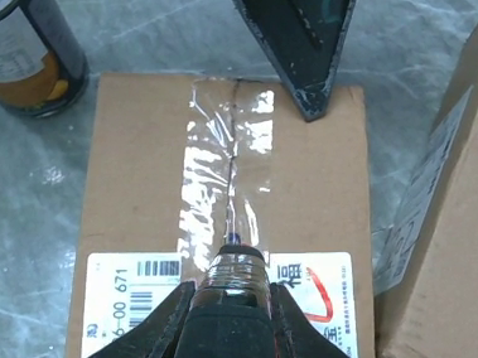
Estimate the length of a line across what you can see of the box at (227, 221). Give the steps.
True span ≈ 14.6 cm
Endpoints: (82, 219), (369, 224)
Span in the image = √((369 − 82)² + (224 − 219)²) = 287 px
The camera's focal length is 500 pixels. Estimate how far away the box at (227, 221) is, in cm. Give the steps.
Depth = focal length × true span ÷ span in the image = 500 × 14.6 ÷ 287 = 25.4 cm
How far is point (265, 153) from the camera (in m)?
0.264
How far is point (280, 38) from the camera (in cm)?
24.5
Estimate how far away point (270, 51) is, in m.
0.248
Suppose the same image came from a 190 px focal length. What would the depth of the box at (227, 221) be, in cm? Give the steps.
Depth = focal length × true span ÷ span in the image = 190 × 14.6 ÷ 287 = 9.7 cm
